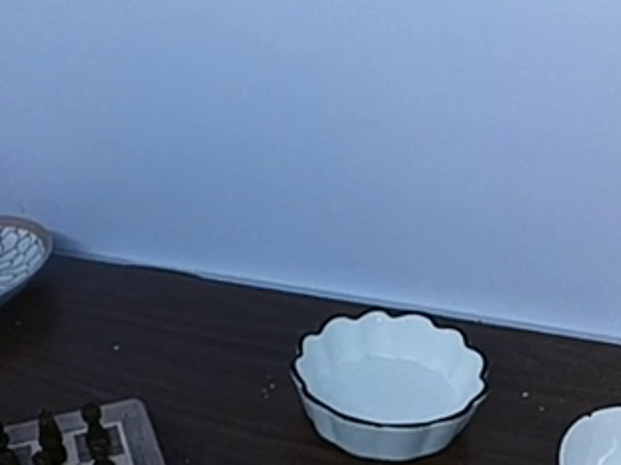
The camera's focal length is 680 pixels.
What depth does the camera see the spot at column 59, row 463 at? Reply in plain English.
The distance between the lens and the spot at column 59, row 463 is 39.7 centimetres.

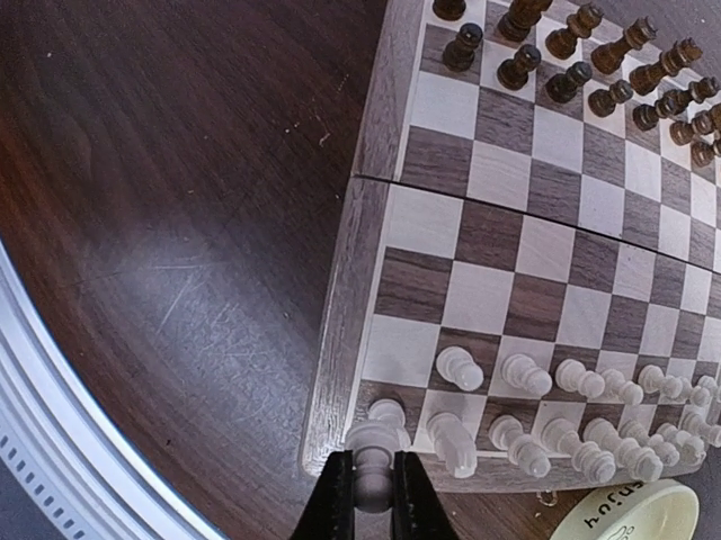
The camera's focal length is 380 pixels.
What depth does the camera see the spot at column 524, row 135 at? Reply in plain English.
The distance between the lens and the spot at column 524, row 135 is 16.8 centimetres.

